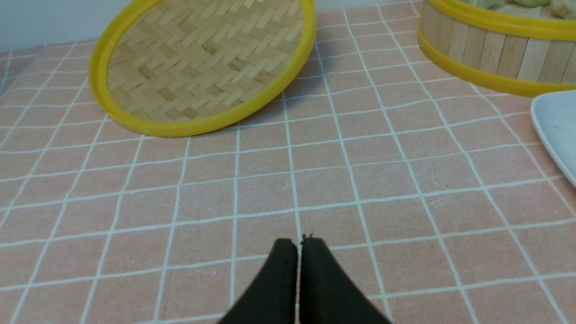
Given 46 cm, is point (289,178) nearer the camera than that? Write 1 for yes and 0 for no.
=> 1
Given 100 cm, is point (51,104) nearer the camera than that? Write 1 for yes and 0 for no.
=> 1
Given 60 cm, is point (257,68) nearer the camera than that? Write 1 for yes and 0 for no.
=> 1
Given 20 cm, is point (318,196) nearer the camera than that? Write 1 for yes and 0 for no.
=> 0
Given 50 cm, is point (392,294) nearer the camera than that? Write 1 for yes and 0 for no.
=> 1
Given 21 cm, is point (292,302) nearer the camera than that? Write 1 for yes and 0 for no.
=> 1
